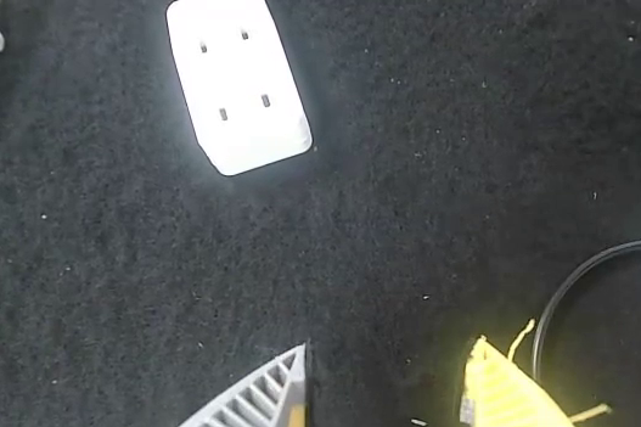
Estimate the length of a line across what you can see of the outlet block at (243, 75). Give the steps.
Real span: about 2.9 cm
Endpoints: (183, 94), (288, 61)
Span in pixels = sqrt((288 - 183)^2 + (94 - 61)^2) = 110 px
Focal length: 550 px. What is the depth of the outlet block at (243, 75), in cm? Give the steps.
Depth = focal length * real span / span in pixels = 550 * 2.9 / 110 = 14.5 cm
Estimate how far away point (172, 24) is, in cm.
15.6
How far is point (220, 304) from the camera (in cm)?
15.9
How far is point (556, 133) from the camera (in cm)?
17.3
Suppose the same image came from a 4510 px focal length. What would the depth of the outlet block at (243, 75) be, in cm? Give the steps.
Depth = focal length * real span / span in pixels = 4510 * 2.9 / 110 = 118.9 cm
